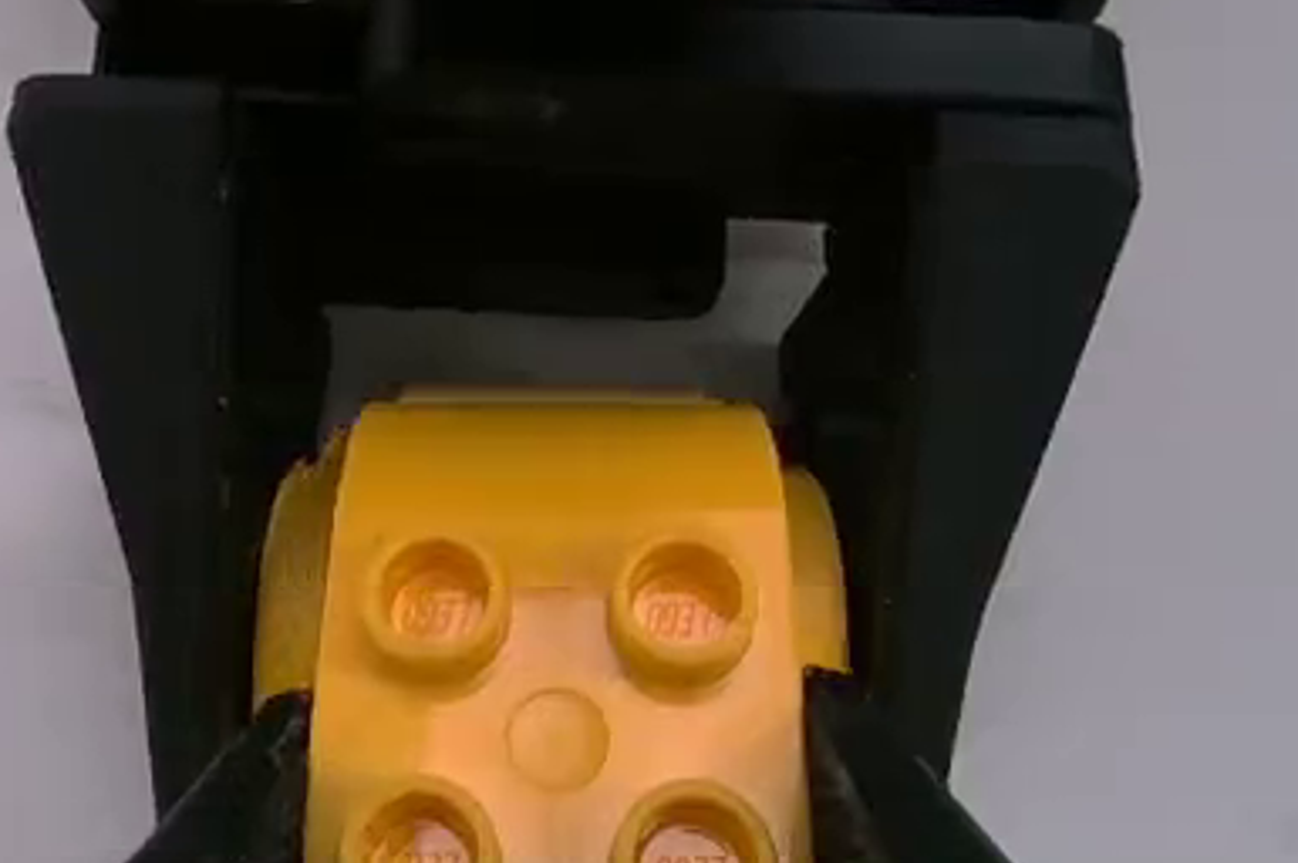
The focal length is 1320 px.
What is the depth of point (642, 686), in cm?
8.7
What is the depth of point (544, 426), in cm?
10.1
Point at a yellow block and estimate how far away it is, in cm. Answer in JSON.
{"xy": [578, 601], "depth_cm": 9.0}
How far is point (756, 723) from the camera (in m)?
0.09
